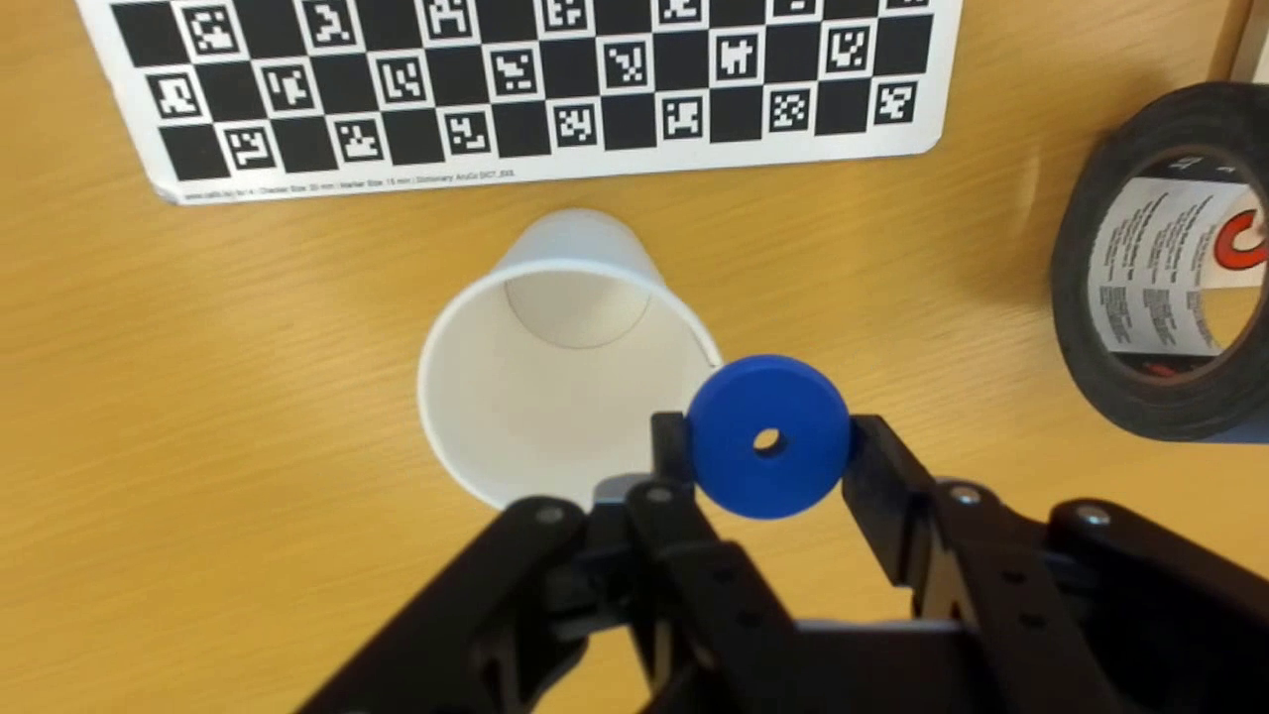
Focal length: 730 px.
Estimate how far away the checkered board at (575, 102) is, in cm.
26.5
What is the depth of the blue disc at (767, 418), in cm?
17.0
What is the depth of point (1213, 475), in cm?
37.2
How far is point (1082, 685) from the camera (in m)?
0.075
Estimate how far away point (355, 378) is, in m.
0.324
